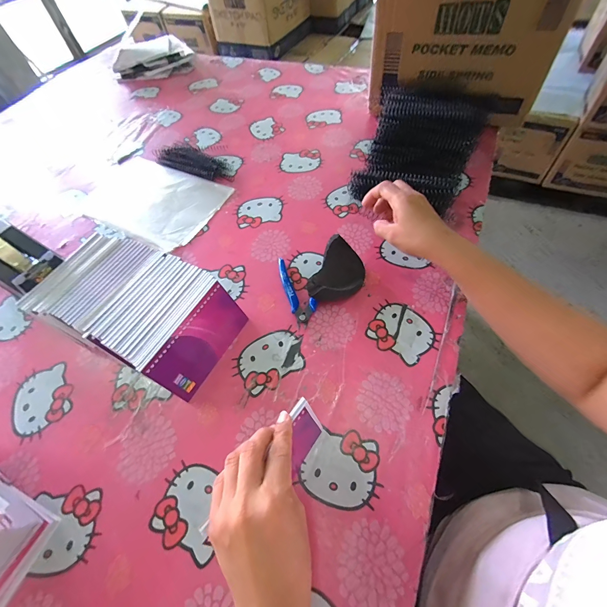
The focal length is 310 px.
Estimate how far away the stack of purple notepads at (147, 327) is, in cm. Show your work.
Edge pixels: (61, 262), (224, 354)
True size ≈ 24.3 cm
Size in pixels = sqrt((224 - 61)^2 + (354 - 262)^2) = 187 px
Depth = focal length * true size / size in pixels = 310 * 24.3 / 187 = 40.3 cm
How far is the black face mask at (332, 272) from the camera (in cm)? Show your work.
Edge pixels: (346, 241), (315, 302)
True size ≈ 9.5 cm
Size in pixels = sqrt((346 - 315)^2 + (302 - 241)^2) = 68 px
Depth = focal length * true size / size in pixels = 310 * 9.5 / 68 = 43.3 cm
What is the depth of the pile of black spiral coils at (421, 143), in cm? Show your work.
Edge pixels: (488, 97), (441, 217)
True size ≈ 22.9 cm
Size in pixels = sqrt((488 - 441)^2 + (217 - 97)^2) = 129 px
Depth = focal length * true size / size in pixels = 310 * 22.9 / 129 = 55.0 cm
